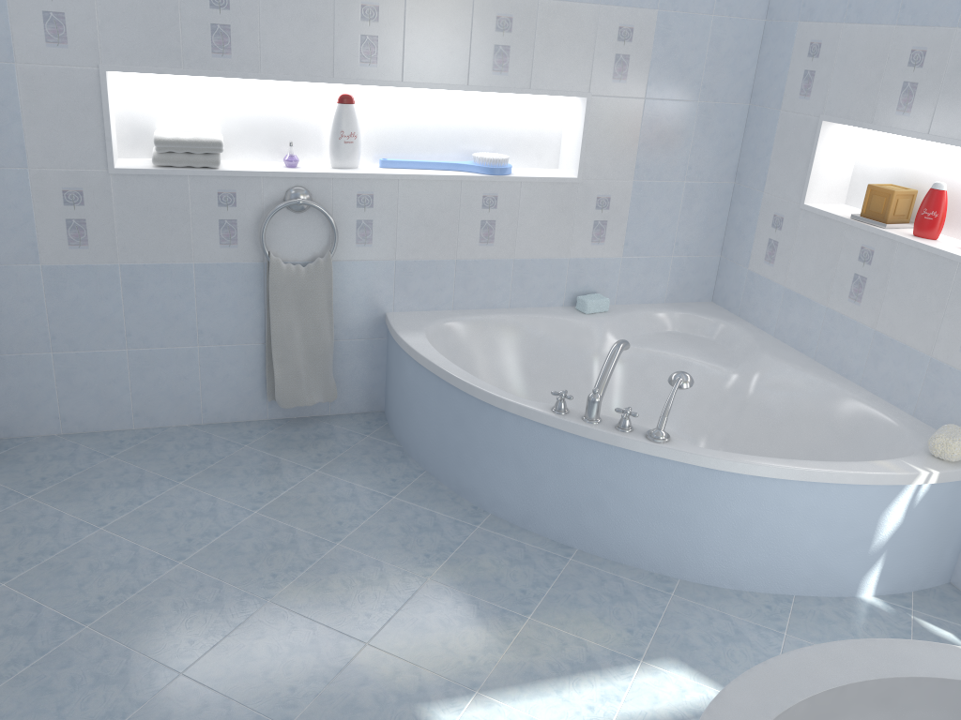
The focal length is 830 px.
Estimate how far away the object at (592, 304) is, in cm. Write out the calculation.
Opposite edges: (575, 305), (609, 301)
Physical span ~ 14.8 cm
Span in the image = sqrt((609 - 575)**2 + (305 - 301)**2) = 34 px
Depth = focal length * physical span / span in the image = 830 * 14.8 / 34 = 361.3 cm
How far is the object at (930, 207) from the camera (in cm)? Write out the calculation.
Opposite edges: (939, 182), (925, 238)
Physical span ~ 19.6 cm
Span in the image = sqrt((939 - 925)**2 + (238 - 182)**2) = 58 px
Depth = focal length * physical span / span in the image = 830 * 19.6 / 58 = 280.5 cm
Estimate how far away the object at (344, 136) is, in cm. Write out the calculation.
Opposite edges: (345, 93), (344, 169)
Physical span ~ 28.7 cm
Span in the image = sqrt((345 - 344)**2 + (169 - 93)**2) = 76 px
Depth = focal length * physical span / span in the image = 830 * 28.7 / 76 = 313.4 cm
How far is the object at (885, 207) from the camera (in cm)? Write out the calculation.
Opposite edges: (862, 204), (913, 204)
Physical span ~ 18.5 cm
Span in the image = 913 - 862 = 51 px
Depth = focal length * physical span / span in the image = 830 * 18.5 / 51 = 301.1 cm
